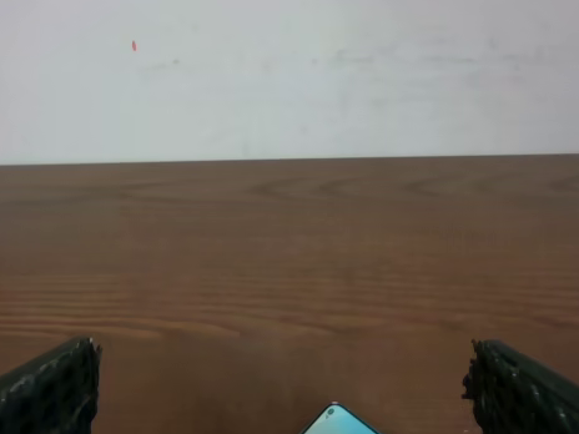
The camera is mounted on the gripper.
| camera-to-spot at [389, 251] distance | 16.3 in |
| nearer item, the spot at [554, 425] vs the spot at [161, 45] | the spot at [554, 425] |
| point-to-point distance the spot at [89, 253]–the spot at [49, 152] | 11.4 in |
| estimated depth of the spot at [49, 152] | 24.1 in |
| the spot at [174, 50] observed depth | 21.5 in |
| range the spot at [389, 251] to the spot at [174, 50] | 15.3 in |
